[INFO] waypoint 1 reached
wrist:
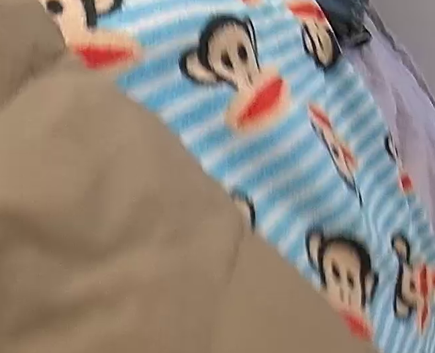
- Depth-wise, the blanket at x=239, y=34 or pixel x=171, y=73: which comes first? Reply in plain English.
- It's pixel x=171, y=73.
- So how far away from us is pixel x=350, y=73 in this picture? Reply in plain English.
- Close to 13.5 in.
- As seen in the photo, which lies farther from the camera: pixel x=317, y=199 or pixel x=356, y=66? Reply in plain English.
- Pixel x=356, y=66, I'd say.
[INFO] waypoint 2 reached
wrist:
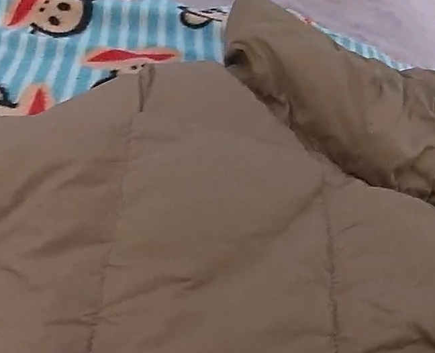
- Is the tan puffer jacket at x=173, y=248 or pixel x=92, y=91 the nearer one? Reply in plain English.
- It looks like the tan puffer jacket at x=173, y=248 is nearer.
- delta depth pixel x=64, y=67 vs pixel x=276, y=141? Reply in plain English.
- Around 2.3 in, I think.
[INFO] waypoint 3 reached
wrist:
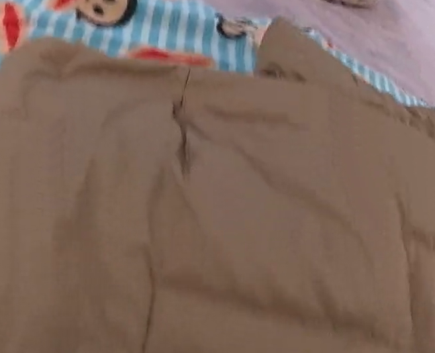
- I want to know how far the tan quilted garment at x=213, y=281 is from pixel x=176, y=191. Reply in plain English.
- Approximately 1.9 in.
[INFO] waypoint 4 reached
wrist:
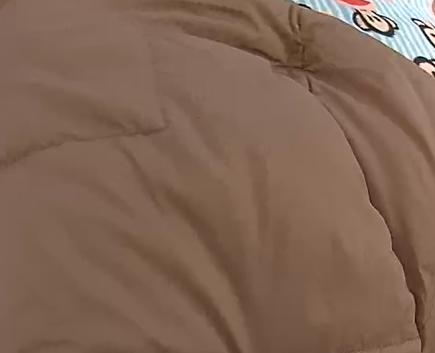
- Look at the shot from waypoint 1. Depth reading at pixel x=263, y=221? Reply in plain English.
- 7.1 in from the camera.
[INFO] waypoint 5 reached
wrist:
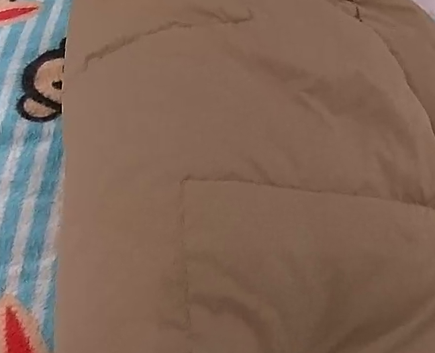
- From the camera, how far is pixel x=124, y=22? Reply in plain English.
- Roughly 6.5 in from the viewpoint.
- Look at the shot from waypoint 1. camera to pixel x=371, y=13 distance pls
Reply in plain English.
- It's roughly 45.0 in from the lens.
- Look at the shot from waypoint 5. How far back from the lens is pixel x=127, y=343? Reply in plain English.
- About 4.2 in from the camera.
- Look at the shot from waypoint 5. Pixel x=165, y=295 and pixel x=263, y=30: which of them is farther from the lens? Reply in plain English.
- Pixel x=263, y=30.
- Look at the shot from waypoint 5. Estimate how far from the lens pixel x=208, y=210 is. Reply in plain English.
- 4.7 in, roughly.
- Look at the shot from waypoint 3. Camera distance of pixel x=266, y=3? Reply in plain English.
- 19.0 in from the camera.
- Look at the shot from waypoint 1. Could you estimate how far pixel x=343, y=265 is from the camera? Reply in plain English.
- Around 8.5 in.
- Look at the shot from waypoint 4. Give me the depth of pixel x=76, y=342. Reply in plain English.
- 3.9 in or so.
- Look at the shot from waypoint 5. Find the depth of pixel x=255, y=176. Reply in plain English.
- It's 5.0 in away.
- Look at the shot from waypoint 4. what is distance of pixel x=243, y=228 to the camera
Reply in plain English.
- Approximately 5.1 in.
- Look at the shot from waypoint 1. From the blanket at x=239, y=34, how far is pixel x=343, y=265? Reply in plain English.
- Roughly 5.3 in.
